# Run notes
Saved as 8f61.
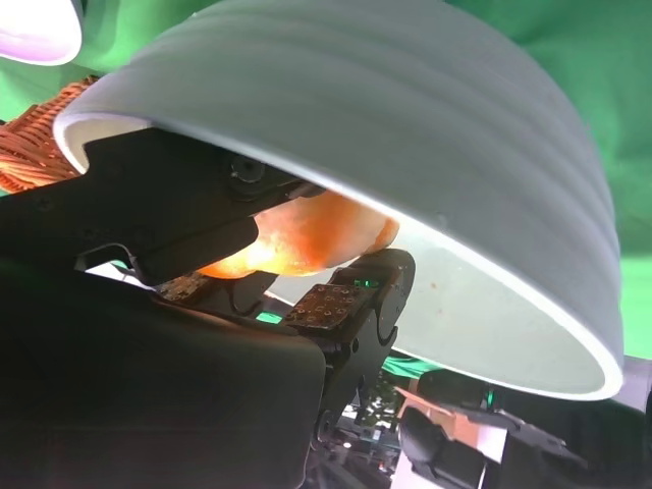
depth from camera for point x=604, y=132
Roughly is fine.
16 centimeters
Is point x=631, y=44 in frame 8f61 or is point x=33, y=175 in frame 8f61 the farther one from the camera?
Point x=33, y=175 in frame 8f61
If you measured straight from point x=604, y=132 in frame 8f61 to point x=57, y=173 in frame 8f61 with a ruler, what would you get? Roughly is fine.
28 centimeters
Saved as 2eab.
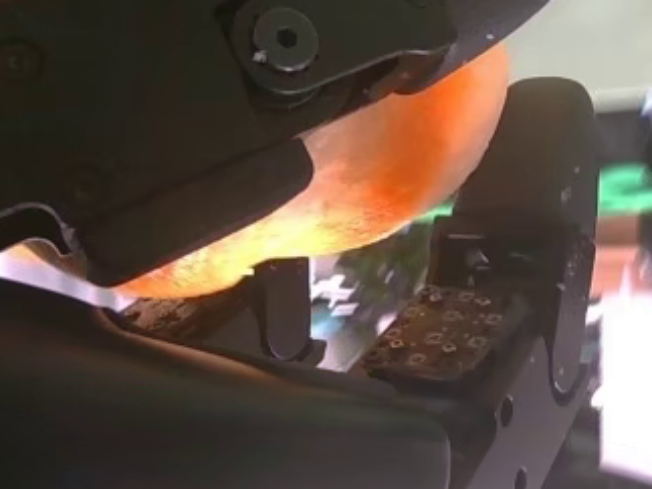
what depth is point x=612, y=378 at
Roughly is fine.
255 centimeters
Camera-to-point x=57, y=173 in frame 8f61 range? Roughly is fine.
23 centimeters
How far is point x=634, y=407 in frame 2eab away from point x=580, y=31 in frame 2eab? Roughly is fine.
251 centimeters
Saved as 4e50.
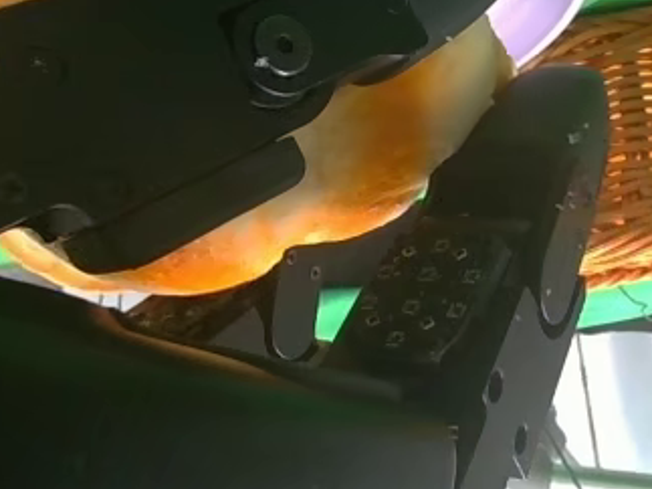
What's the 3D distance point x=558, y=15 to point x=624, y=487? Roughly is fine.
132 centimeters
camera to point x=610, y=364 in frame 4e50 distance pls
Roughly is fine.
176 centimeters
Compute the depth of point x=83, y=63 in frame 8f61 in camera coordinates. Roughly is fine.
24 centimeters
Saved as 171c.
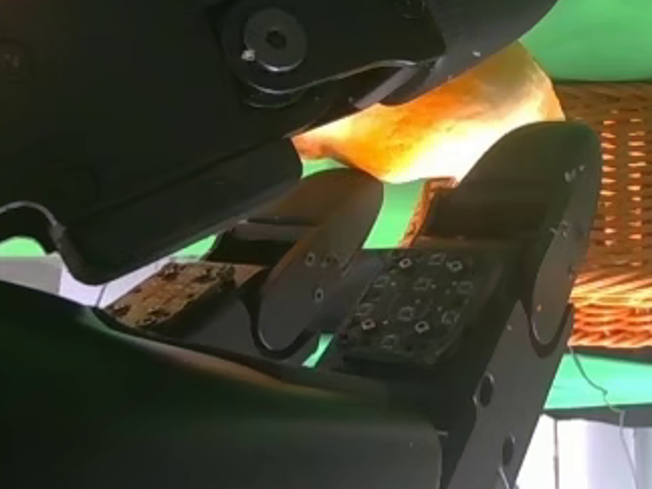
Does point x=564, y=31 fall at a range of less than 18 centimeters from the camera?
No
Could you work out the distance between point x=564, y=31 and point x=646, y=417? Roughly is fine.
106 centimeters
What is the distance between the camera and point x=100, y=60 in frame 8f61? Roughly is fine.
23 centimeters
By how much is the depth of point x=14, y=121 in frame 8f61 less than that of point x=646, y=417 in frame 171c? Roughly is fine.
92 centimeters
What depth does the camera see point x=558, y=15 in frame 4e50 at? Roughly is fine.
19 centimeters
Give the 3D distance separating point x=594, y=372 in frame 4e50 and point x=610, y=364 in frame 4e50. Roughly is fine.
4 centimeters
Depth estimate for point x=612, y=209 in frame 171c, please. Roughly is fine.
26 centimeters
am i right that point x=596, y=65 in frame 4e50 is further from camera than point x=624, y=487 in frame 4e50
No
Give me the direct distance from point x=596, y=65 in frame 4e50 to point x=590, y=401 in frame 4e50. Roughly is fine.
166 centimeters
